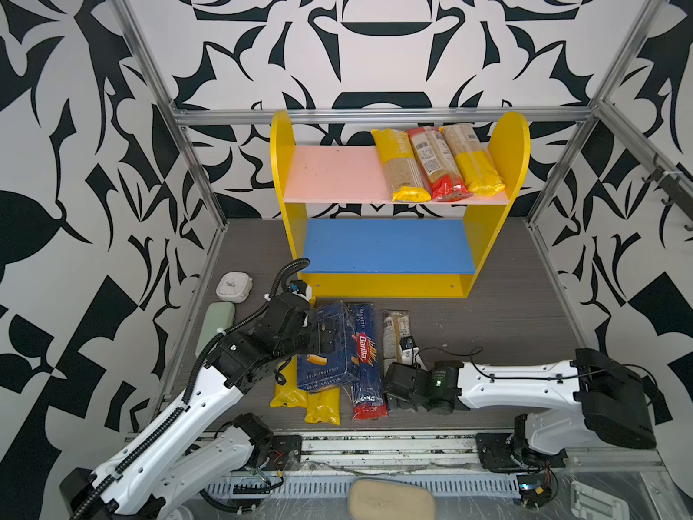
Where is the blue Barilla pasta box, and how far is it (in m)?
(329, 371), 0.770 m
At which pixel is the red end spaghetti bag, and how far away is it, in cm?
(439, 164), 72.9 cm
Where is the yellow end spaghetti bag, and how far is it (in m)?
(480, 173), 0.719 m
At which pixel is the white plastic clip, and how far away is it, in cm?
(587, 502), 67.7 cm
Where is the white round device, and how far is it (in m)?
(232, 286), 1.001 m
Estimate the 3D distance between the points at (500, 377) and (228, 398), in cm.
41.1
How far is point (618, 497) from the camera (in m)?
0.694
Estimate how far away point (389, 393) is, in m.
0.628
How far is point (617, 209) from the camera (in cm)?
87.2
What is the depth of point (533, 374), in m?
0.488
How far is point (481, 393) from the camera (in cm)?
52.2
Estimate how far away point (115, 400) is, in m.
0.738
